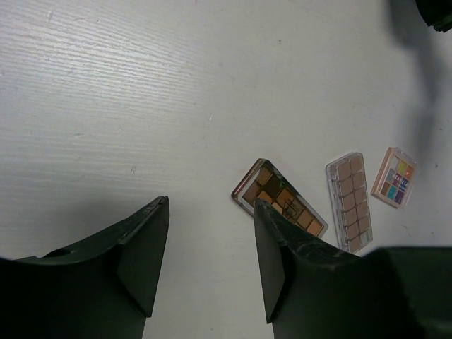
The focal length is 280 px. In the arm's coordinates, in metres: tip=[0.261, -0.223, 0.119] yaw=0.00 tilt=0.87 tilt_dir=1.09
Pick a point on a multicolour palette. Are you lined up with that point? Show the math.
Multicolour palette: pixel (393, 185)
Where the gripper would land, going straight down: (156, 176)
Error right in the image ≈ 0.329 m
Error up in the image ≈ -0.034 m
Image right, in the arm's axes = (cos(yaw), sin(yaw)) = (cos(0.00), sin(0.00)) = (1.000, 0.000)
Image up, in the arm's axes = (-sin(yaw), cos(yaw)) = (0.000, 1.000)
Move = error right * image right + error up * image up = 0.329 * (1.000, 0.000) + (-0.034) * (0.000, 1.000) = (0.329, -0.034) m
Goal = tip + move = (0.261, -0.223) + (0.329, -0.034) = (0.590, -0.257) m
Length of the move = sqrt(0.329^2 + (-0.034)^2) = 0.331 m
Lined up (within 0.02 m)? 0.331 >= 0.02, so no
